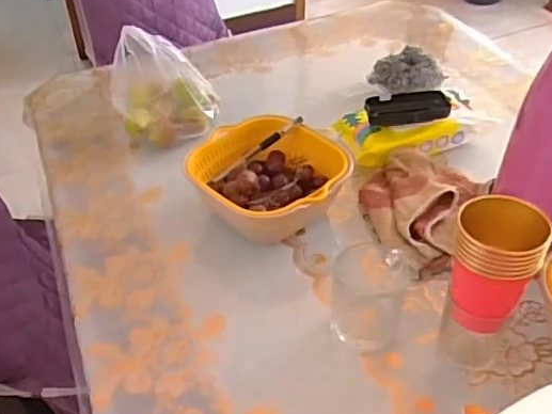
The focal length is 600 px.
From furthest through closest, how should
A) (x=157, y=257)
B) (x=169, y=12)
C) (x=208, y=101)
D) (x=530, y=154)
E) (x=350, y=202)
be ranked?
(x=169, y=12), (x=208, y=101), (x=350, y=202), (x=157, y=257), (x=530, y=154)

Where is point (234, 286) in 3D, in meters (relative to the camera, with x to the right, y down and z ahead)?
(-0.048, 0.092, 0.690)

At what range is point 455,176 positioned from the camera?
0.797 metres

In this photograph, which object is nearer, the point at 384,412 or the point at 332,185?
the point at 384,412

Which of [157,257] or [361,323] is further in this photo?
[157,257]

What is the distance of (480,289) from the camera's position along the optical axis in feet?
1.808

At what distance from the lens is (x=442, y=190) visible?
29.40 inches

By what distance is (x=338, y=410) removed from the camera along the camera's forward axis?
0.567 m

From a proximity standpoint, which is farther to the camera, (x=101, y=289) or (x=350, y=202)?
(x=350, y=202)

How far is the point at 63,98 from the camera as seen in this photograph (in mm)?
979

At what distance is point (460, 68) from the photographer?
3.395ft

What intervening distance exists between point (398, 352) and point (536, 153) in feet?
0.803

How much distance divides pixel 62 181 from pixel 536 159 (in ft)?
1.962

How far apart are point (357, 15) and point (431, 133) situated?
0.411 meters

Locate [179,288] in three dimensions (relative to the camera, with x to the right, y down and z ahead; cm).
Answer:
(-11.0, 9.4, 68.1)

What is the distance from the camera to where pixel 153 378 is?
59.7 centimetres

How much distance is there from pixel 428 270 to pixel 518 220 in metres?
0.202

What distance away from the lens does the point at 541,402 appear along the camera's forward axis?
1.541 ft

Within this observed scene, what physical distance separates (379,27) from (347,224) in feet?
1.637

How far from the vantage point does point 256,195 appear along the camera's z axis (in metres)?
0.718

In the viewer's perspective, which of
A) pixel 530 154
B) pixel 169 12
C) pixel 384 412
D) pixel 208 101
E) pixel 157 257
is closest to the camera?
pixel 384 412

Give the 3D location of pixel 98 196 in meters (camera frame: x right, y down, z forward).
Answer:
(-0.243, -0.014, 0.810)

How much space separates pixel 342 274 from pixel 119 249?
0.949 feet
